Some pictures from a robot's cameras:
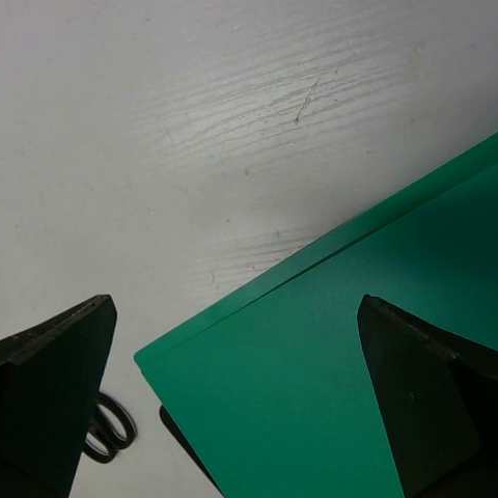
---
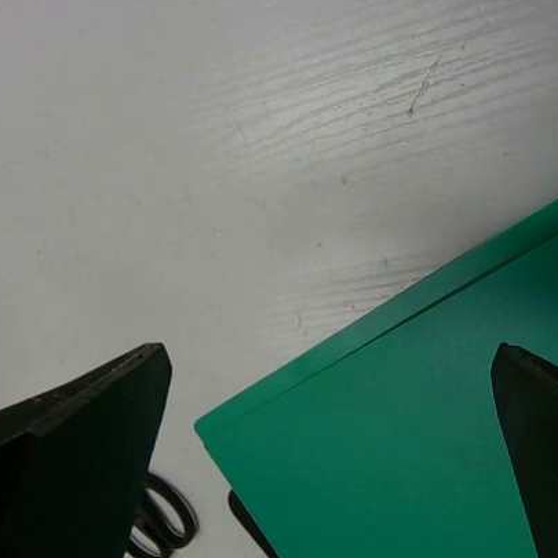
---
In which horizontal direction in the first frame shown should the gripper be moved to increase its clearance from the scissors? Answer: right
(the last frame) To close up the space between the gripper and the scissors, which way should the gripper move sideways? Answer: left
